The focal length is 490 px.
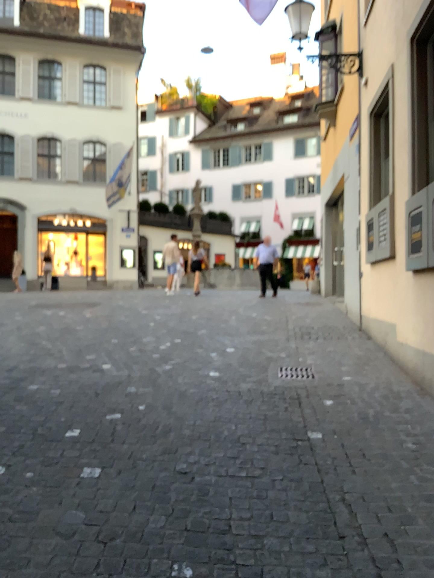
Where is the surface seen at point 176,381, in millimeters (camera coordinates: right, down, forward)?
(-366, 911, 4484)

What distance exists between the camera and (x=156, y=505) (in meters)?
2.45

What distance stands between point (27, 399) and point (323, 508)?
249 centimetres

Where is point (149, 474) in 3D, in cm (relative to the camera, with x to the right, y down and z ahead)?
(-38, 109, 276)

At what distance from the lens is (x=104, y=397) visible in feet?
13.1

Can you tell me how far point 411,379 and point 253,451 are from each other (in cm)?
226

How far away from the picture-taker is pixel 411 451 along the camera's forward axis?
314 centimetres

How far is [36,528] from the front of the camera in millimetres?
2244

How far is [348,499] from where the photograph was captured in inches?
102

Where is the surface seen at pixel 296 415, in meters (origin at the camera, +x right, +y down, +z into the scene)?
(0.62, 1.04, 3.80)

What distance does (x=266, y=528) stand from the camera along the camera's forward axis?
2314mm

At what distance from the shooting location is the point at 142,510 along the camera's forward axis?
2406mm

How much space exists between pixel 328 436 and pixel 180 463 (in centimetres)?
111

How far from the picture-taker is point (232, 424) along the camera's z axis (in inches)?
140

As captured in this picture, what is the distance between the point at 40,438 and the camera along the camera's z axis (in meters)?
3.19
